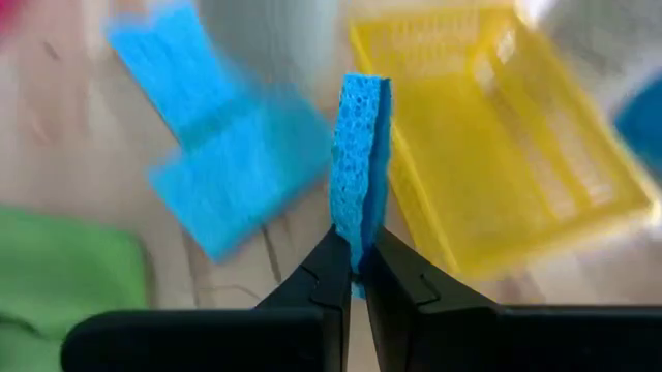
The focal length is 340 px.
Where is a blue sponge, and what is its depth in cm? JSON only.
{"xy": [360, 155], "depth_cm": 8.3}
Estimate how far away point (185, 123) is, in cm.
20.0
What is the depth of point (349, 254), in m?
0.082
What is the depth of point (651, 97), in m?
0.232
